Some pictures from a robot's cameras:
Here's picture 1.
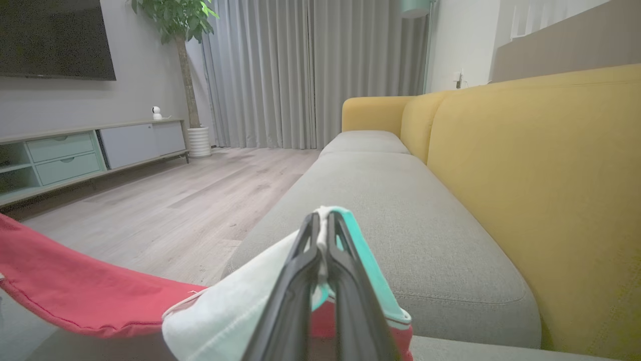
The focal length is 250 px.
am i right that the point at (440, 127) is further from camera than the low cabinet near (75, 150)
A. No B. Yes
A
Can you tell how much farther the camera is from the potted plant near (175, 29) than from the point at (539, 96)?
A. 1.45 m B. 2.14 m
B
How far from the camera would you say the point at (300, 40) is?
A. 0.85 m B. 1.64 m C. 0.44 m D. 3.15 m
D
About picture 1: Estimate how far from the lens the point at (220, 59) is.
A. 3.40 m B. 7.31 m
A
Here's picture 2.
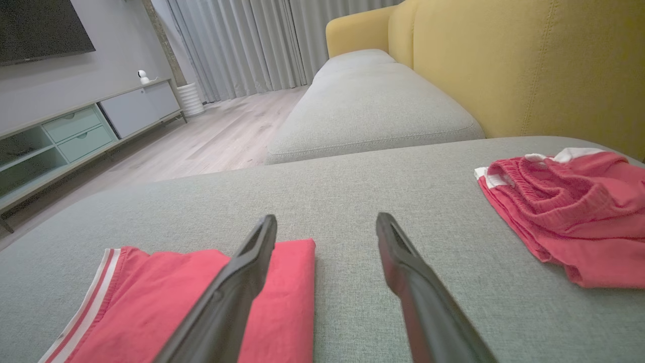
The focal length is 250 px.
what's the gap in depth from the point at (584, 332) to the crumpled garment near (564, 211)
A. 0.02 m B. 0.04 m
B
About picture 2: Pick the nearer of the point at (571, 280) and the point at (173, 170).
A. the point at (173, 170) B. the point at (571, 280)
B
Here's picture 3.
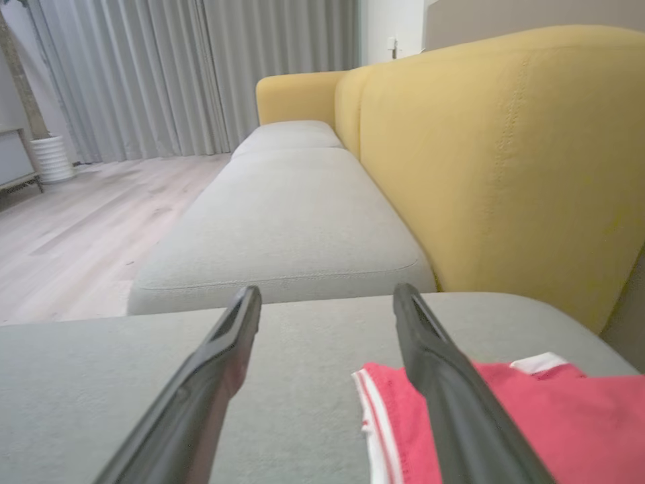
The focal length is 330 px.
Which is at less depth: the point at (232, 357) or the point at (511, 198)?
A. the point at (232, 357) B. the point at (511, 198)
A
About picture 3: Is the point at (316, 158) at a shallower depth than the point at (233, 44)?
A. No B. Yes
B
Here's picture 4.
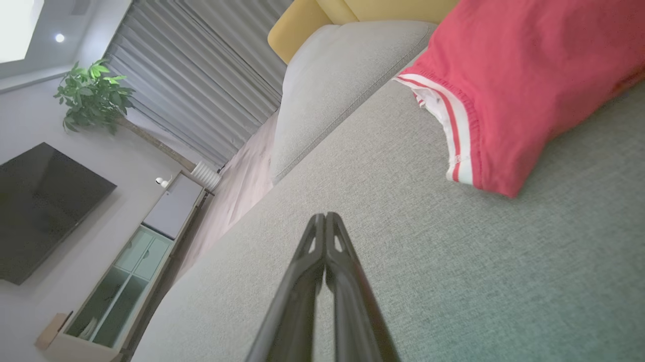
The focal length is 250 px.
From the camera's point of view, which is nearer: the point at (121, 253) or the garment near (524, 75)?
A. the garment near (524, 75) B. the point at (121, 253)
A
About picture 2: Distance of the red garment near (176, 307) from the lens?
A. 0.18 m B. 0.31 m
A
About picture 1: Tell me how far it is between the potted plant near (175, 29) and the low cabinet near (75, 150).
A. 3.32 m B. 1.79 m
B
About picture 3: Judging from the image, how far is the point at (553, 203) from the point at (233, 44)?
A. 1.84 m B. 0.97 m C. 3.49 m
C
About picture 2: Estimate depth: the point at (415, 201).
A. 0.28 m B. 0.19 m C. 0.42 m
A
